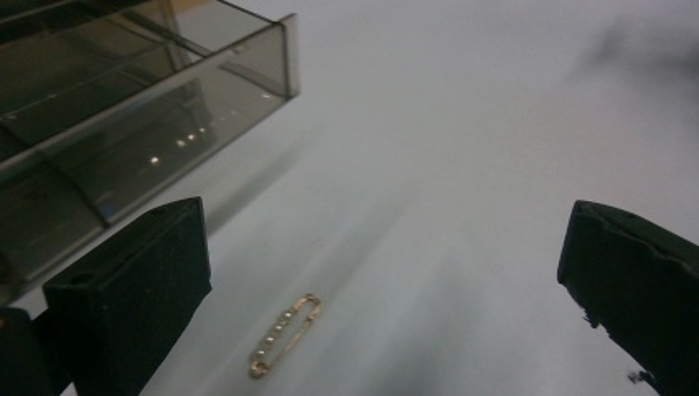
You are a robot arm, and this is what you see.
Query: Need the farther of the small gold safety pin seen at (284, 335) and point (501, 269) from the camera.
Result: point (501, 269)
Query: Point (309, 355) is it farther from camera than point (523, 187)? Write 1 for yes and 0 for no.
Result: 0
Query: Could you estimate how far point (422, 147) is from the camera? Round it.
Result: around 22 cm
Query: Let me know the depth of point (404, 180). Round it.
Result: around 20 cm
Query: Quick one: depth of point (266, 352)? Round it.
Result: around 14 cm
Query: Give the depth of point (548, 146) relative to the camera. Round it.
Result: around 22 cm
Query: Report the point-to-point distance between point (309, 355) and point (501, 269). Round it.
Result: around 10 cm
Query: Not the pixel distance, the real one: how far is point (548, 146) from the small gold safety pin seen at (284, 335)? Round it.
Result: around 19 cm
